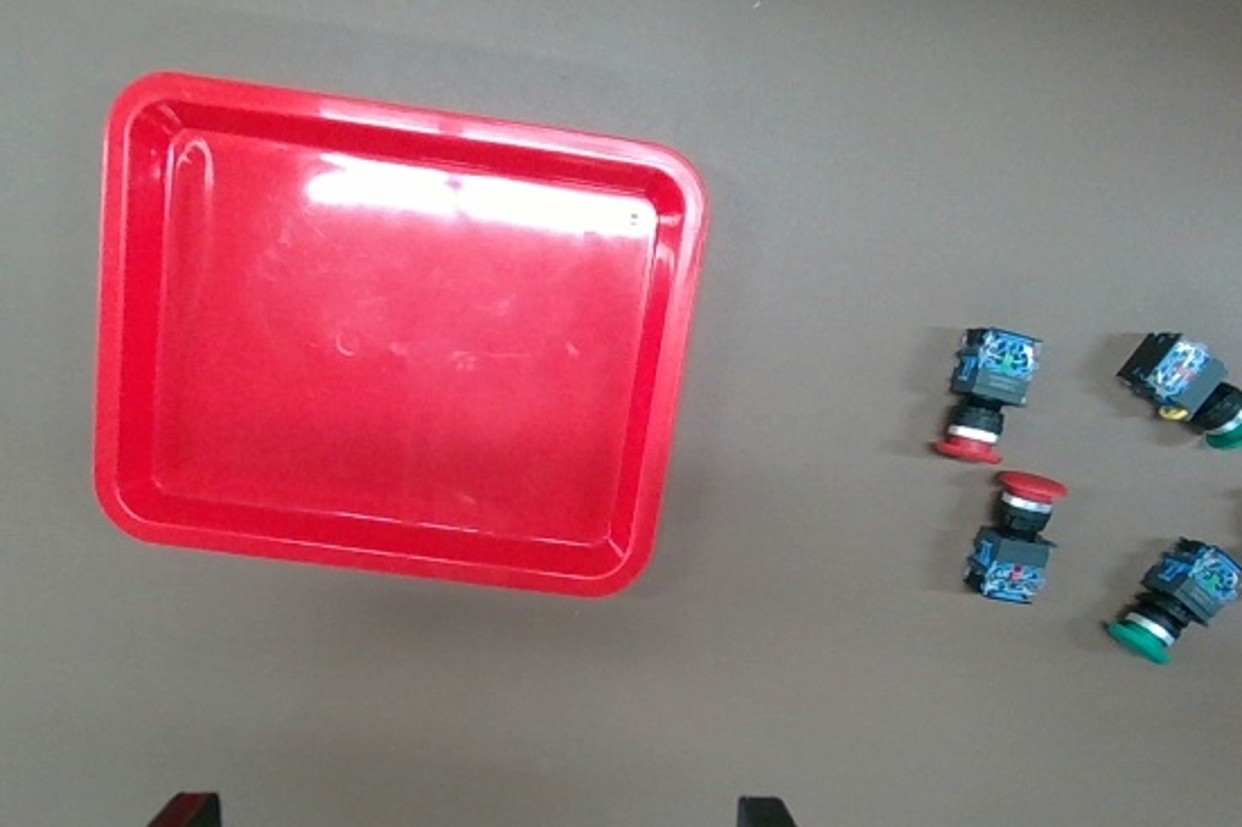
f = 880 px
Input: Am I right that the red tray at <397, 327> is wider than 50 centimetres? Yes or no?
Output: no
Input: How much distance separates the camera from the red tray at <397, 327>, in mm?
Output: 523 millimetres
